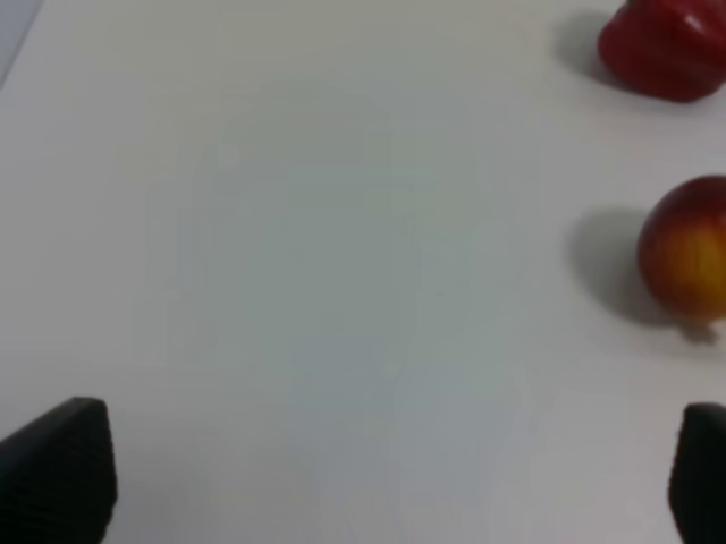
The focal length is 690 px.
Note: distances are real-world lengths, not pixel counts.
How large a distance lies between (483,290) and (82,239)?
0.251m

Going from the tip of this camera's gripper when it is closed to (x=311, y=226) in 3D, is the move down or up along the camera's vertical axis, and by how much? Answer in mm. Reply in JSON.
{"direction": "up", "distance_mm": 62}

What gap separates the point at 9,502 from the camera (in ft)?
0.307

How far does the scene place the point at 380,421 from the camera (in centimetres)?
37.2

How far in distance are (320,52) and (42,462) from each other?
0.474 meters

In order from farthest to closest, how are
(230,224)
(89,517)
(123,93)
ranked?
(123,93) → (230,224) → (89,517)

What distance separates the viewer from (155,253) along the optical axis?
42.9 centimetres

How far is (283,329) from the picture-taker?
15.80 inches

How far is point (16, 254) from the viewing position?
1.399ft

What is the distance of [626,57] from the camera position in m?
0.489

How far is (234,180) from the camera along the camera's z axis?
1.512ft

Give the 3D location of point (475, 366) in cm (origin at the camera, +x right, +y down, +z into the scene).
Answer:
(6.0, 5.1, 39.0)

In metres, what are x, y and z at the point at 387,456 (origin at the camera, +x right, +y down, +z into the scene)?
(0.009, 0.094, 0.362)

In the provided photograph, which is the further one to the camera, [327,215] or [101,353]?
[327,215]

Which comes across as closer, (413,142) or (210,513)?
(210,513)

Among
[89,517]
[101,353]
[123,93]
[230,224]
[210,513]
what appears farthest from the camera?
[123,93]

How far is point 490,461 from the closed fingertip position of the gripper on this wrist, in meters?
0.254

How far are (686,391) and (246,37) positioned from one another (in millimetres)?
399

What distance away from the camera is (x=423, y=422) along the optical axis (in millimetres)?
372

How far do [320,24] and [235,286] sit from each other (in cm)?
24.9

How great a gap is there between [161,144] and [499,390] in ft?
0.922

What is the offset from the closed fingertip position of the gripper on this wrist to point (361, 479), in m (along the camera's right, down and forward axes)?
(-0.008, 0.075, 0.232)

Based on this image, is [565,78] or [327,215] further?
[565,78]

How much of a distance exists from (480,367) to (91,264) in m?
0.242

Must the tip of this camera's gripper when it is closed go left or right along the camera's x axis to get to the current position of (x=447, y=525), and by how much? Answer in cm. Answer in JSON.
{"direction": "right", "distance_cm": 3.5}

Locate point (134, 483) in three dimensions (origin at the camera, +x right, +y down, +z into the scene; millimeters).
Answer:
(-120, 105, 353)

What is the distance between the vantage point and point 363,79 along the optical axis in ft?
1.692
